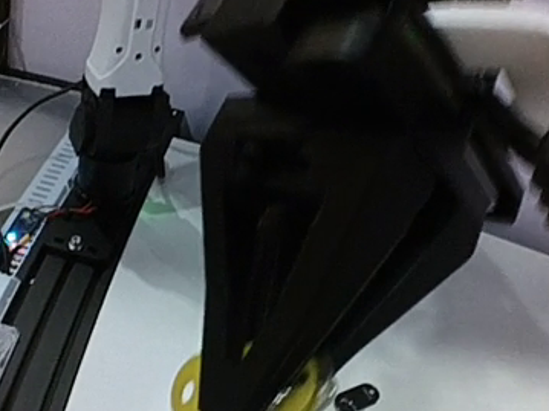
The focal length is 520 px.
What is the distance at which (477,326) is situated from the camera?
57.4 centimetres

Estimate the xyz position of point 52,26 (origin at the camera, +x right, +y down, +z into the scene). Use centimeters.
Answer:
(-30.4, -25.1, 65.2)

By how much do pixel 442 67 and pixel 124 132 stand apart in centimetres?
38.4

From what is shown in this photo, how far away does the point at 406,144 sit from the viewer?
10.2 centimetres

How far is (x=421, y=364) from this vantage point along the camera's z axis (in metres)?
0.503

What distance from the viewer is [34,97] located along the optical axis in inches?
25.93

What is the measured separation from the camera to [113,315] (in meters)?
0.441

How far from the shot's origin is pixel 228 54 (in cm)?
12.4

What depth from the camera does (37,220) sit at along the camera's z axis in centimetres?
49.7

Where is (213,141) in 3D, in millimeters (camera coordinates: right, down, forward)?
(-17, -18, 143)

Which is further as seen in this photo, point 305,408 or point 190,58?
point 190,58

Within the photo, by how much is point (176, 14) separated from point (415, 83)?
1.964ft

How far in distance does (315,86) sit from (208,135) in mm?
49

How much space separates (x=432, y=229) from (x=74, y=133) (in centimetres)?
42.2

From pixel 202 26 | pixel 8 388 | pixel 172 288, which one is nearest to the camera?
pixel 202 26

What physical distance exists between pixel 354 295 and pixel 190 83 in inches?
25.07

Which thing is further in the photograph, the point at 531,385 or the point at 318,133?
the point at 531,385

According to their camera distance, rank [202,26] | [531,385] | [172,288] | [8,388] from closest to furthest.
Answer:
[202,26]
[8,388]
[172,288]
[531,385]

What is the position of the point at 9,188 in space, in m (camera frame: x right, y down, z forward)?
(-0.286, -0.024, 0.518)

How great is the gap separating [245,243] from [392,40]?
0.067 metres

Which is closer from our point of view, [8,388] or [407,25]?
[407,25]

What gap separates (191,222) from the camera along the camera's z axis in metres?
0.564

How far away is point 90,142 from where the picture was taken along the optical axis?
45.6cm
